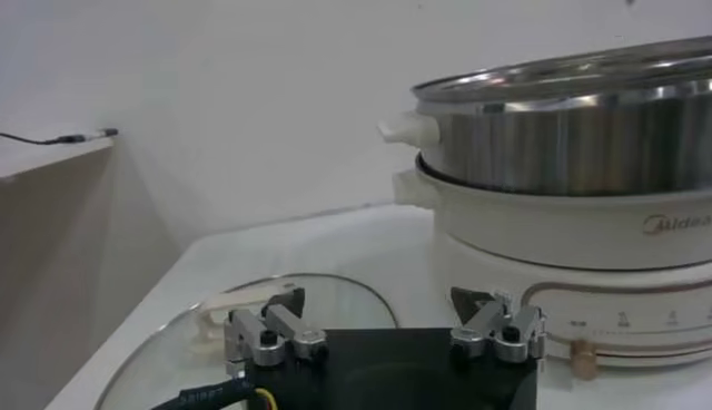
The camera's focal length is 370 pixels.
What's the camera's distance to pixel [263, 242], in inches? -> about 24.3 in
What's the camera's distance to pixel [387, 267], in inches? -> about 18.8 in
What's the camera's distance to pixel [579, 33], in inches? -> about 23.7 in
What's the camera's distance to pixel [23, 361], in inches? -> about 30.3 in
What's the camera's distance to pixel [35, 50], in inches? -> about 22.9 in
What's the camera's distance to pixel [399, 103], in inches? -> about 24.9 in
